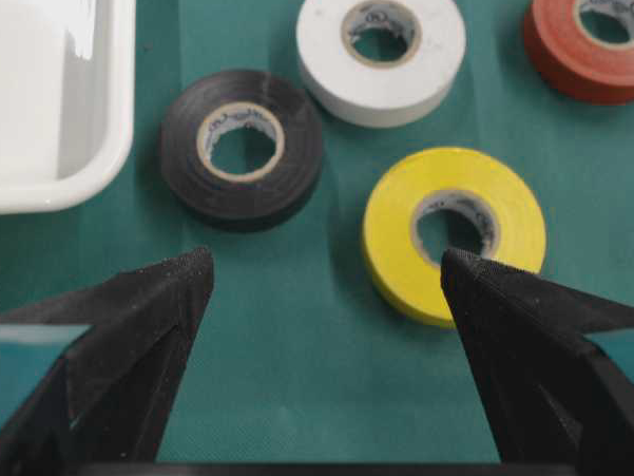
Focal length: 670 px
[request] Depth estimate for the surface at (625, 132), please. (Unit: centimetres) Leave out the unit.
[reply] 31.1
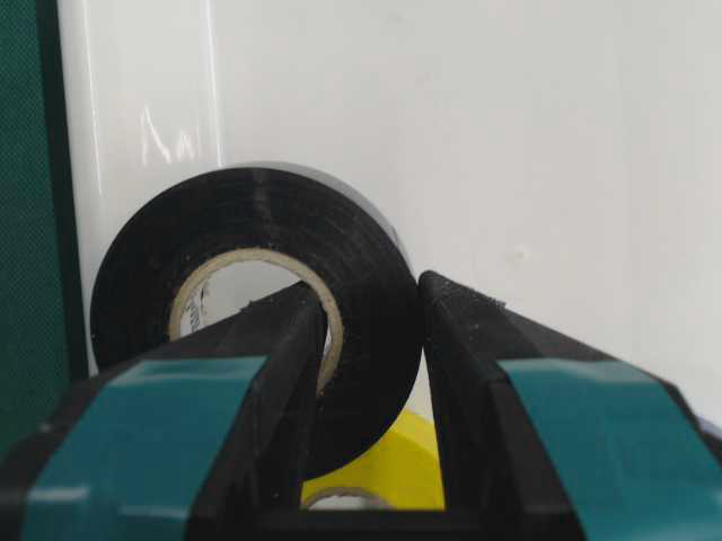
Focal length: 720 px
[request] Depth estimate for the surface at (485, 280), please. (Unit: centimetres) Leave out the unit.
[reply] 19.7
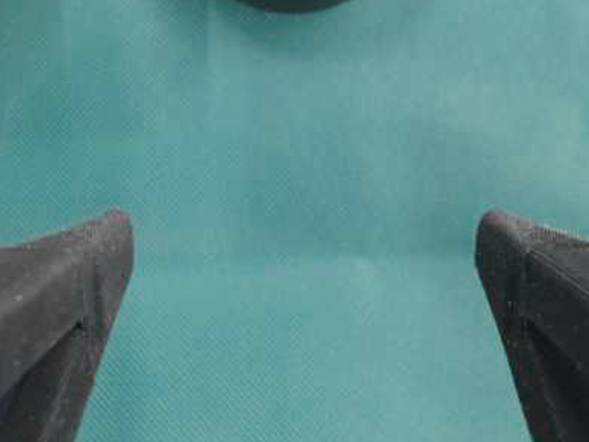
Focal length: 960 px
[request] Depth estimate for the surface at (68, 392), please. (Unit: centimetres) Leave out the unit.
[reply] 13.8
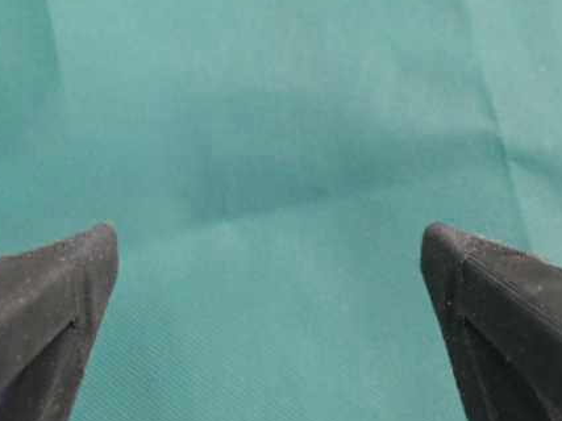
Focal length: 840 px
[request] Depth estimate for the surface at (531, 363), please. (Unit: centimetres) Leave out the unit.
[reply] 11.4
